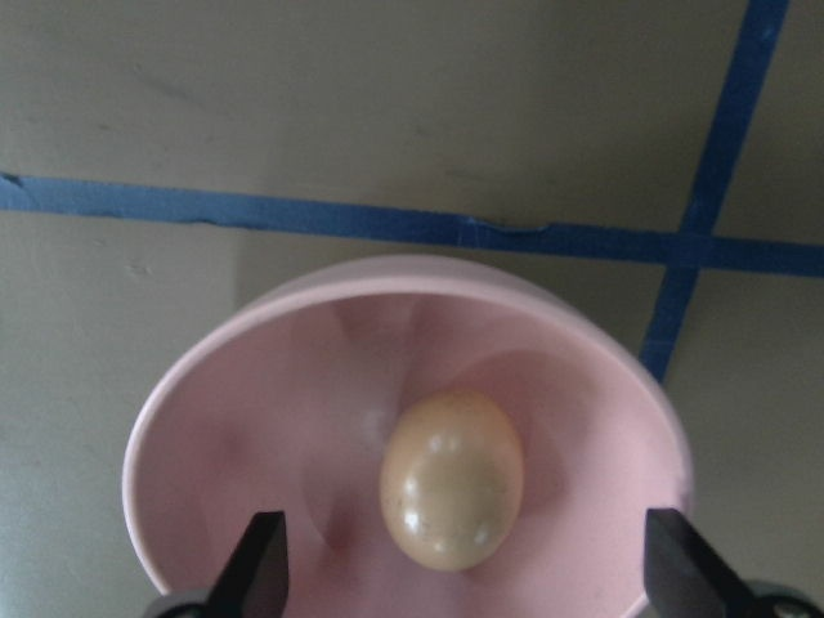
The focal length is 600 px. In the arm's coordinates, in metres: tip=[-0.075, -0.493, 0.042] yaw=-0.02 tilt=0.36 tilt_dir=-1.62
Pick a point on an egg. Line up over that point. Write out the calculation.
Egg: at (453, 460)
Going straight down, the gripper lands at: (459, 505)
Offset right in the picture ~ -0.001 m
Offset up in the picture ~ 0.010 m
Picture right, in the arm's axes = (cos(yaw), sin(yaw)) = (cos(-0.02), sin(-0.02)) = (1.000, -0.020)
Picture up, in the arm's axes = (-sin(yaw), cos(yaw)) = (0.020, 1.000)
Move = offset right * picture right + offset up * picture up = -0.001 * (1.000, -0.020) + 0.010 * (0.020, 1.000) = (-0.001, 0.010) m
Goal = tip + move = (-0.075, -0.493) + (-0.001, 0.010) = (-0.076, -0.483) m
Distance to move = sqrt((-0.001)**2 + 0.010**2) = 0.010 m
Lined up already (within 0.02 m)? 0.010 < 0.02, so yes
